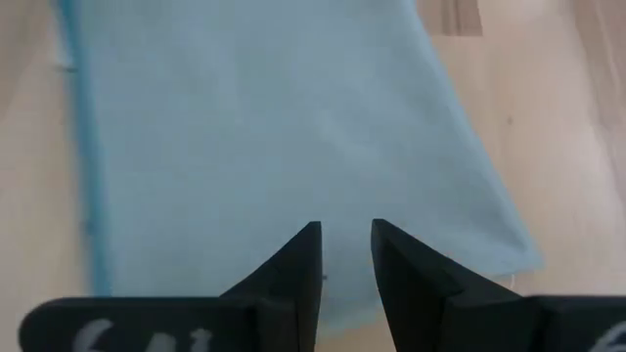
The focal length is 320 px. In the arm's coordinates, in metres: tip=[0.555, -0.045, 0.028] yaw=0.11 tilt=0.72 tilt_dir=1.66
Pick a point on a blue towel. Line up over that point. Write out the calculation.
Blue towel: pixel (270, 115)
Where the gripper would land: (339, 246)
Gap right in the image ≈ -0.031 m
Gap up in the image ≈ 0.060 m
Image right, in the arm's axes = (cos(yaw), sin(yaw)) = (cos(0.11), sin(0.11)) = (0.994, 0.110)
Image up, in the arm's axes = (-sin(yaw), cos(yaw)) = (-0.110, 0.994)
Move = gap right × image right + gap up × image up = -0.031 × (0.994, 0.110) + 0.060 × (-0.110, 0.994) = (-0.037, 0.056) m
Goal = tip + move = (0.555, -0.045) + (-0.037, 0.056) = (0.518, 0.011) m
Length of the move = √((-0.037)² + 0.056²) = 0.067 m
Lined up to begin with (within 0.02 m)? 0.067 ≥ 0.02, so no
